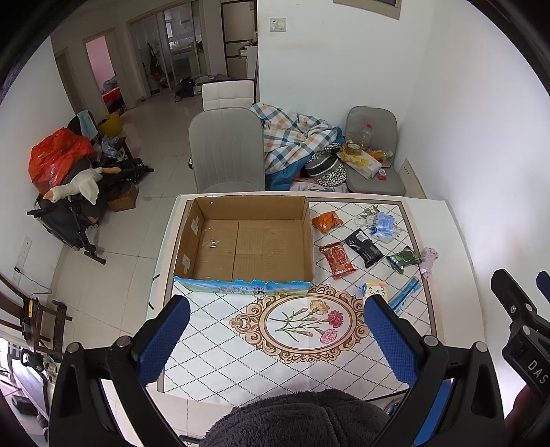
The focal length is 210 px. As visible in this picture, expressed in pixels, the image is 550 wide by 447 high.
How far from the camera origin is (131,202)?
161.6 cm

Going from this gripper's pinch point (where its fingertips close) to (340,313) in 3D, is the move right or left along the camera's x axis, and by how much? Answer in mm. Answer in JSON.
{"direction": "right", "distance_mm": 174}

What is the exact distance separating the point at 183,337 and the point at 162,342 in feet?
1.674

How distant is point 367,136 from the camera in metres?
1.209

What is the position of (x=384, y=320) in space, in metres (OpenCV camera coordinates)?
(0.055, 0.044, 0.091)

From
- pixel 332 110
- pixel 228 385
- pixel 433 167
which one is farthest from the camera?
pixel 332 110

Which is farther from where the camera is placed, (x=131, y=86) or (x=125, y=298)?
(x=131, y=86)

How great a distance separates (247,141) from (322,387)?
3.421ft

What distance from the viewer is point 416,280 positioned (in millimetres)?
557

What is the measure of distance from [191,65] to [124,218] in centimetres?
344.5

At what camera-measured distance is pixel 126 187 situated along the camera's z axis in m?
1.633

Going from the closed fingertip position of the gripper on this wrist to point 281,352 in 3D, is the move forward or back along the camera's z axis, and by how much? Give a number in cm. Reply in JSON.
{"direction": "forward", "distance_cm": 34.3}

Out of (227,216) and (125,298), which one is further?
(125,298)

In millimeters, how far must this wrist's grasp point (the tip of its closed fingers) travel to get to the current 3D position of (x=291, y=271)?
459

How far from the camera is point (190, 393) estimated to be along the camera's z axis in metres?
0.399

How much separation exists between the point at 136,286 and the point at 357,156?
1.781 m

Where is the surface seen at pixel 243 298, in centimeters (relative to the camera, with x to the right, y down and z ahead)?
(-9.1, 17.5, 55.0)

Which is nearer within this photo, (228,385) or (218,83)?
(228,385)

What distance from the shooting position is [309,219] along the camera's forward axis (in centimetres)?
54.7

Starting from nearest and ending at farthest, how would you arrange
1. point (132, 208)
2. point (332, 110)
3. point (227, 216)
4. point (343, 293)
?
point (343, 293) → point (227, 216) → point (332, 110) → point (132, 208)

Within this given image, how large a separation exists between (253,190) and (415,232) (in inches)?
32.65

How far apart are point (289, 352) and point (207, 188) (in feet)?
3.197

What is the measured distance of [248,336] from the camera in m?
0.495

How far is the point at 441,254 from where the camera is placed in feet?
2.013

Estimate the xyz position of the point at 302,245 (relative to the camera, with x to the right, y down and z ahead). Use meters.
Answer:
(0.077, 0.035, 0.624)

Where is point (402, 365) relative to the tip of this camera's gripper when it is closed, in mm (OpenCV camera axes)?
(56, 24, -62)

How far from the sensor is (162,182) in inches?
71.78
